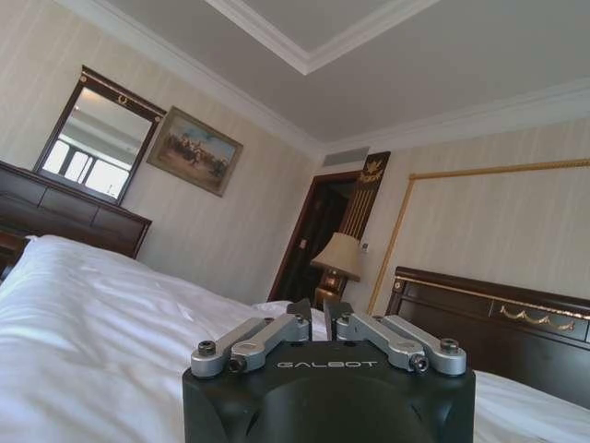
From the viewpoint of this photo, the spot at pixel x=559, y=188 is 2.0 m away.
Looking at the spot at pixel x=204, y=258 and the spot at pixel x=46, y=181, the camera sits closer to the spot at pixel x=46, y=181.
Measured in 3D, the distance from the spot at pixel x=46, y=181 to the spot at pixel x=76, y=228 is 0.4 m.
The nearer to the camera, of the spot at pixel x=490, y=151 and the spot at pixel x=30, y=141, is the spot at pixel x=490, y=151.
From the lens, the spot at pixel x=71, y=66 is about 3.0 m away.
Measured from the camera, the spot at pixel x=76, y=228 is 2.7 m away.
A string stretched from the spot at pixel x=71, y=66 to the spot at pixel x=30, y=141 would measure 0.7 m.
